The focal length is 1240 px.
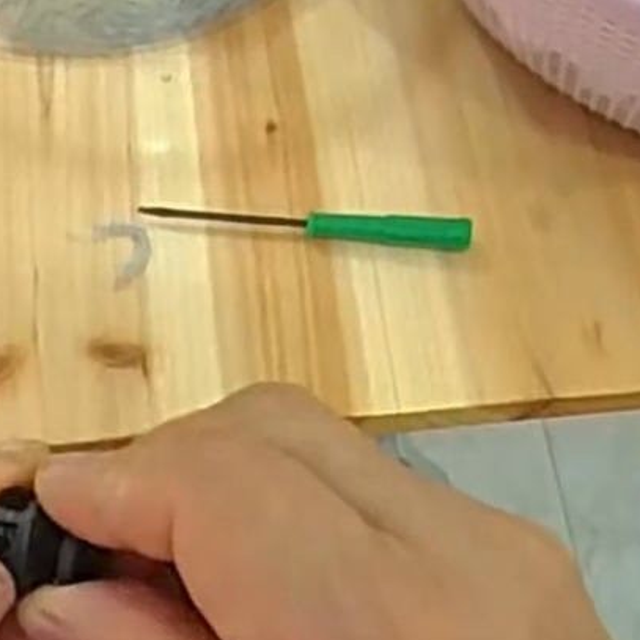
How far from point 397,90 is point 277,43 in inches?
1.69

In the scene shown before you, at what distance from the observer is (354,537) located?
177mm

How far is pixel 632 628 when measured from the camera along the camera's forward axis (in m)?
1.124

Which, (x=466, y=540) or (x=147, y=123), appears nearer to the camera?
(x=466, y=540)

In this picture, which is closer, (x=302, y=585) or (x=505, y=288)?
(x=302, y=585)

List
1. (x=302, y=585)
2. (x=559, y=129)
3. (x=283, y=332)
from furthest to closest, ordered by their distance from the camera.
1. (x=559, y=129)
2. (x=283, y=332)
3. (x=302, y=585)

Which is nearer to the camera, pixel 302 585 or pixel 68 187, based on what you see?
pixel 302 585

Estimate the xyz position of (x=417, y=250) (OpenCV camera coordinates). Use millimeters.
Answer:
(29, -21, 372)

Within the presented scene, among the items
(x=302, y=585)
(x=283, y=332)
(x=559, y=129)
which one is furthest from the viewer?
(x=559, y=129)

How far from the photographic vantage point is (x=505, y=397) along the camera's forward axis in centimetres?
35.4

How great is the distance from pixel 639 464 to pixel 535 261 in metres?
0.845

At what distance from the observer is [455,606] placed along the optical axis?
6.64 inches

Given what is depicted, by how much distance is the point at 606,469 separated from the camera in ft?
3.847

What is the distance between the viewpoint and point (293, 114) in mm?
393

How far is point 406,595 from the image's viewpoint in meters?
0.168

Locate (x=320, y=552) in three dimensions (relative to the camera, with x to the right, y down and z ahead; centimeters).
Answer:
(0.0, 3.2, 17.3)

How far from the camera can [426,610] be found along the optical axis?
167 millimetres

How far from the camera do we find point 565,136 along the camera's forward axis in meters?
0.396

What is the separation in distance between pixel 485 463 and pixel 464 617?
1.015 metres

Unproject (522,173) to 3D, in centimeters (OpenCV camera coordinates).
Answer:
(6.4, -4.6, 38.7)

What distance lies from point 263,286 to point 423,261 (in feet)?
0.159

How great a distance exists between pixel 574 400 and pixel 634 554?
2.770ft

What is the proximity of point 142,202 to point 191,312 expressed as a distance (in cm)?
4.0
